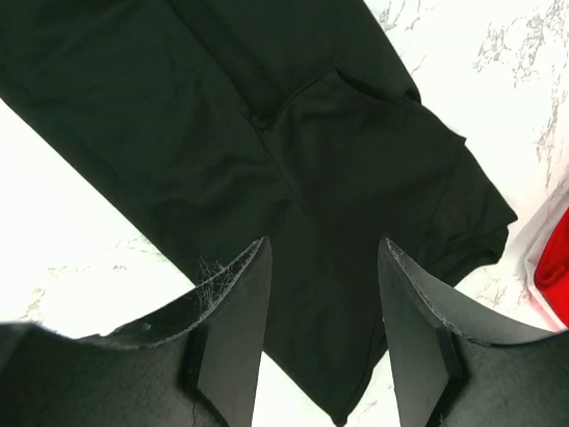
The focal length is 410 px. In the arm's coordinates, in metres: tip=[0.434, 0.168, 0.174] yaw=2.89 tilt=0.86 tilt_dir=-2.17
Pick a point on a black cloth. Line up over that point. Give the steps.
Black cloth: pixel (223, 86)
Where the gripper would land: (245, 208)
Error right in the image ≈ -0.014 m
Error up in the image ≈ 0.084 m
Image right, in the arm's axes = (cos(yaw), sin(yaw)) = (cos(2.89), sin(2.89)) = (-0.969, 0.249)
Image up, in the arm's axes = (-sin(yaw), cos(yaw)) = (-0.249, -0.969)
Move = error right × image right + error up × image up = -0.014 × (-0.969, 0.249) + 0.084 × (-0.249, -0.969) = (-0.007, -0.085) m
Goal = tip + move = (0.434, 0.168) + (-0.007, -0.085) = (0.427, 0.083) m
Length of the move = √((-0.007)² + (-0.085)²) = 0.085 m
Lined up already (within 0.02 m)? 0.085 ≥ 0.02, so no
